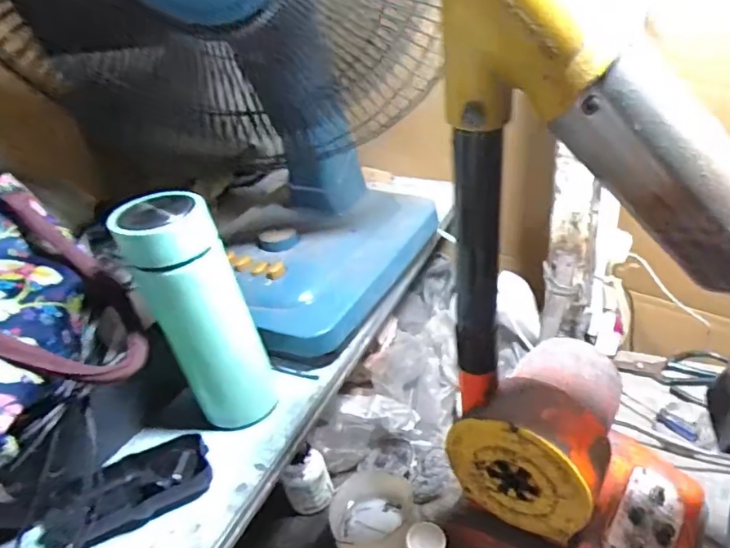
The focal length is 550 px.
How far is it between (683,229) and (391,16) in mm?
276

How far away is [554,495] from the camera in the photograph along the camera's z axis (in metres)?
0.405

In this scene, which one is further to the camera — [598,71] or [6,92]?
[6,92]

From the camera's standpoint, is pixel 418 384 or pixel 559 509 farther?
pixel 418 384

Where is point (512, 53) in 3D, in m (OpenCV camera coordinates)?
(0.075, -0.107, 0.281)

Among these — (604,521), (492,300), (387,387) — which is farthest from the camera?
(387,387)

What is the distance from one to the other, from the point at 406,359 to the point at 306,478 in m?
0.194

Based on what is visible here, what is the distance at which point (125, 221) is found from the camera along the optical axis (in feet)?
1.353

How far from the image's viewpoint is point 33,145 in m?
0.680

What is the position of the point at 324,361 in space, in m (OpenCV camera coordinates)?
(-0.037, 0.088, 0.550)

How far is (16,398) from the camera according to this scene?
1.181ft

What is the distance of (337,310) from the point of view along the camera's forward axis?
57.1 centimetres

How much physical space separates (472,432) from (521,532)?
120 mm

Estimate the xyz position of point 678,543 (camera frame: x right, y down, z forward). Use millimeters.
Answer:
(292, 251, 449)

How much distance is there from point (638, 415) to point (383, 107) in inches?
18.64

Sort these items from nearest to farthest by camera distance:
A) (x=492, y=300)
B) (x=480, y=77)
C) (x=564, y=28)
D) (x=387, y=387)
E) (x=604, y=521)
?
1. (x=564, y=28)
2. (x=480, y=77)
3. (x=492, y=300)
4. (x=604, y=521)
5. (x=387, y=387)

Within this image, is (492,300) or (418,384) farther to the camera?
(418,384)

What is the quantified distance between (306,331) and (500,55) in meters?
0.321

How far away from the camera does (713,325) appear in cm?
71.2

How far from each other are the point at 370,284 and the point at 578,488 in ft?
0.979

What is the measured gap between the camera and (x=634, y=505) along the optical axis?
46.7 cm

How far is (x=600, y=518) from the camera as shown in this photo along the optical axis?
456 millimetres

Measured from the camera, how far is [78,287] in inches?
18.01
